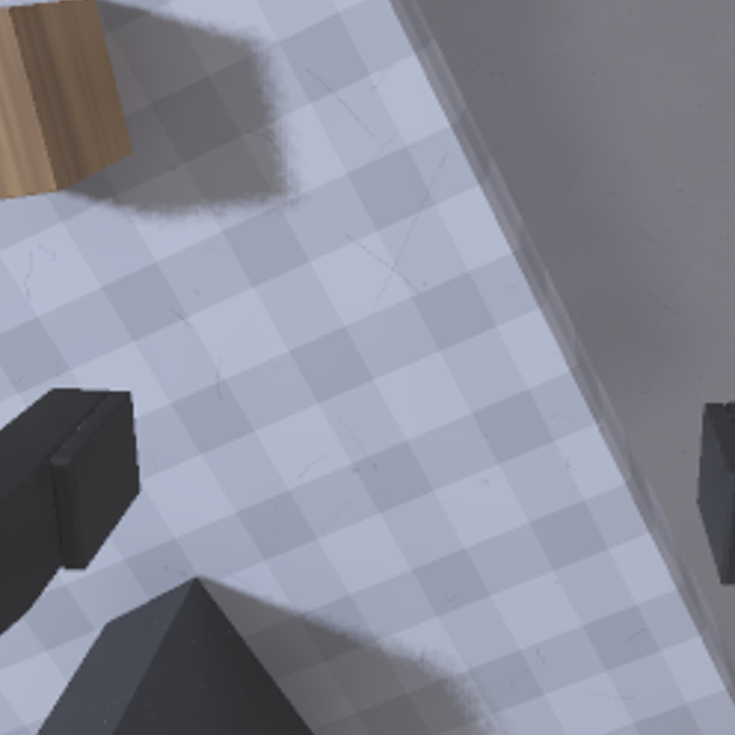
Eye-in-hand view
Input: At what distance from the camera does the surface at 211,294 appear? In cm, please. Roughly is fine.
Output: Maybe 25 centimeters.
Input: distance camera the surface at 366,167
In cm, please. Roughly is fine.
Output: Around 23 centimeters.
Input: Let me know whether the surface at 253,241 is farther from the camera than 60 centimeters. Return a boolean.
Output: False
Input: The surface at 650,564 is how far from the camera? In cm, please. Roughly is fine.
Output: Estimated at 26 centimeters.
